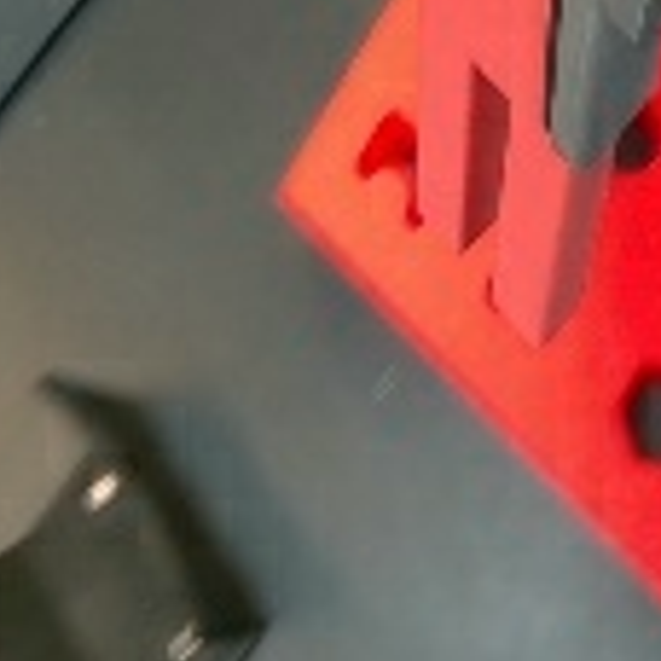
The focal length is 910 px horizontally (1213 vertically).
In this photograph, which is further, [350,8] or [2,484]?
[2,484]

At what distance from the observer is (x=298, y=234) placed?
48.9cm

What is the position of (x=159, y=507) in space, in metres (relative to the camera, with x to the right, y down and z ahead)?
(-0.078, 0.060, 0.447)

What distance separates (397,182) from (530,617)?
0.533 ft

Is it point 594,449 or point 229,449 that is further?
point 229,449

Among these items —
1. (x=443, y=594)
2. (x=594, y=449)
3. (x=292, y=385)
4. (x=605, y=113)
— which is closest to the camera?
(x=605, y=113)

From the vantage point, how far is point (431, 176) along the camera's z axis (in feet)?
0.616

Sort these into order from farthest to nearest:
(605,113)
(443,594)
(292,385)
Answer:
1. (292,385)
2. (443,594)
3. (605,113)

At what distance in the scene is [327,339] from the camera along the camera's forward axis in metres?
0.475

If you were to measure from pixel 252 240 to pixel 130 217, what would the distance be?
7.6cm

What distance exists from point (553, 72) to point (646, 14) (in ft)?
0.073

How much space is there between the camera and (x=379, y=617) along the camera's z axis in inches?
17.61

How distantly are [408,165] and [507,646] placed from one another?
0.179 m

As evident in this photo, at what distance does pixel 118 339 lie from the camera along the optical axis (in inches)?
20.36

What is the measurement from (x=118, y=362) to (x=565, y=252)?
0.385 metres

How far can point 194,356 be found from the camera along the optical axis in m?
0.500

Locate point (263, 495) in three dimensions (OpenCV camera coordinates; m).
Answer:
(-0.032, 0.061, 0.476)

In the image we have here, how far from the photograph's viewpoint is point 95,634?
490 millimetres

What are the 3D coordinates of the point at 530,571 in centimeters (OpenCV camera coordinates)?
(9.4, 8.3, 42.5)

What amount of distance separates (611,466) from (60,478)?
0.977ft

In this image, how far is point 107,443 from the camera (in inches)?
17.49

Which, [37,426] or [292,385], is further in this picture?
[37,426]

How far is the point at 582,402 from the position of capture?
0.377m
